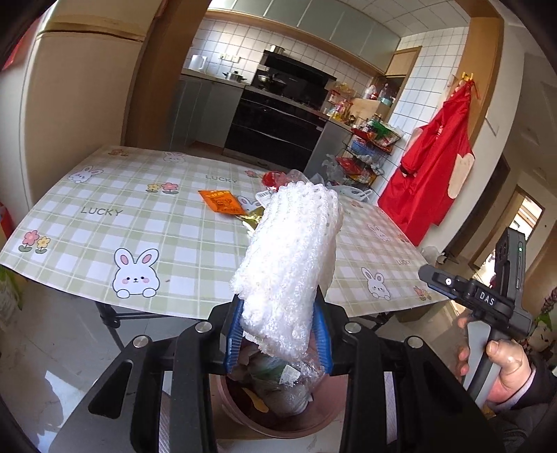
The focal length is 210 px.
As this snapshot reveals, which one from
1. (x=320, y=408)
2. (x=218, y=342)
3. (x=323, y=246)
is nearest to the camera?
(x=218, y=342)

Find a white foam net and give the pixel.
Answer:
(289, 258)

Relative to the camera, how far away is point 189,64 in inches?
71.62

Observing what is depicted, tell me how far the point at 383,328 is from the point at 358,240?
0.795m

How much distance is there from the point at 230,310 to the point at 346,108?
2611 mm

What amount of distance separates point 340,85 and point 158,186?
260.9 cm

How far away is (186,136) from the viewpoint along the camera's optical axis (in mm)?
1655

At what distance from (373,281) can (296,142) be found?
1.987 m

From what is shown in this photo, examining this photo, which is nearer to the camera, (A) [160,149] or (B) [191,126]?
(A) [160,149]

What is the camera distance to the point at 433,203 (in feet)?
2.940

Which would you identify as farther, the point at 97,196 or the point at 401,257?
the point at 401,257

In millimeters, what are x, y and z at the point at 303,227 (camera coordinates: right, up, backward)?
(16, 3, -131)

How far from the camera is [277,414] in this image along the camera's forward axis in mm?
364

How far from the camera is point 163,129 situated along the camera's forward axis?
91.2 centimetres

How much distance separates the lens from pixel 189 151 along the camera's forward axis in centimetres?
187.3

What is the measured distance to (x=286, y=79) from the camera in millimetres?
2050

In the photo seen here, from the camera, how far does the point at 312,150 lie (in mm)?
2191

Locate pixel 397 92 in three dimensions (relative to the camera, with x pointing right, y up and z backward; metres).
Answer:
(1.213, 1.405, -1.571)
